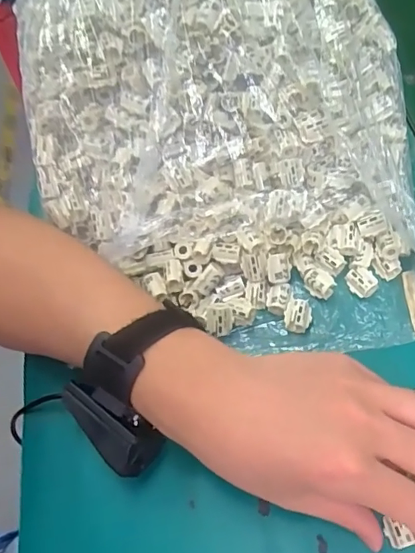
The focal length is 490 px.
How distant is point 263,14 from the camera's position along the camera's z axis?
14.65 inches

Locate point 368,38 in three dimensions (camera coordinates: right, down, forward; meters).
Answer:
(0.125, -0.180, 0.370)

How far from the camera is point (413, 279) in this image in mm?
340

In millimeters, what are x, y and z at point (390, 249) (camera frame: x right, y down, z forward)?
(137, -20, 343)

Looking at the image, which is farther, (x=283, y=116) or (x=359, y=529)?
(x=283, y=116)

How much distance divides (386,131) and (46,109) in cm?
24.7

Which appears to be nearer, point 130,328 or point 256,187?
point 130,328

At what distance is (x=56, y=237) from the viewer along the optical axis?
372 mm

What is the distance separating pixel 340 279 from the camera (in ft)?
1.19

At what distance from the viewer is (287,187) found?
36.9 centimetres

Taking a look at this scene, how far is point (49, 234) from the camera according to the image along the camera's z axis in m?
0.37

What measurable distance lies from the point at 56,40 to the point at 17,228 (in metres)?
0.14

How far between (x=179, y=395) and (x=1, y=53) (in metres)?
1.36

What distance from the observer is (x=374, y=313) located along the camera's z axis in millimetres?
343

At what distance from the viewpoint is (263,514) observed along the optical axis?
289mm

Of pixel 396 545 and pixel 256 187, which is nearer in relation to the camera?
pixel 396 545

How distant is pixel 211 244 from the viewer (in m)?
0.36

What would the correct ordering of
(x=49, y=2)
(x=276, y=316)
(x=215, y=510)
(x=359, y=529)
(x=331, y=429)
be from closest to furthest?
1. (x=331, y=429)
2. (x=359, y=529)
3. (x=215, y=510)
4. (x=276, y=316)
5. (x=49, y=2)

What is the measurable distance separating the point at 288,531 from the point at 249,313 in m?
0.15

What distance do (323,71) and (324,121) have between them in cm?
4.0

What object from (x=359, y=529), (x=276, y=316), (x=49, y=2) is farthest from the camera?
(x=49, y=2)

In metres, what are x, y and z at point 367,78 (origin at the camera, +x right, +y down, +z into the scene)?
(0.125, -0.151, 0.368)

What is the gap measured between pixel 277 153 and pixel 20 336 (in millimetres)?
224
